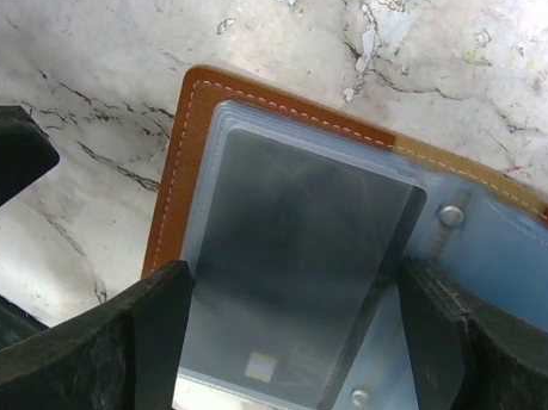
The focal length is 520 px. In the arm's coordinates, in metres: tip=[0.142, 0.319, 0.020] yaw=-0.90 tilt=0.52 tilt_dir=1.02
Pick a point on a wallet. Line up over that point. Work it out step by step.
Wallet: at (307, 197)
Spot straight below the gripper: (298, 266)
Gap right in the picture ≈ 0.003 m
Gap up in the picture ≈ 0.022 m
Picture right, in the arm's axes = (cos(yaw), sin(yaw)) = (cos(-0.90), sin(-0.90)) = (0.622, -0.783)
Picture up, in the arm's axes = (-sin(yaw), cos(yaw)) = (0.783, 0.622)
Move = gap right * picture right + gap up * picture up = 0.003 * (0.622, -0.783) + 0.022 * (0.783, 0.622) = (0.019, 0.011) m
Goal = tip + move = (0.142, 0.319) + (0.019, 0.011) = (0.161, 0.330) m
Distance to move = sqrt(0.019^2 + 0.011^2) = 0.022 m
Already lined up (within 0.02 m)? 0.022 >= 0.02, so no
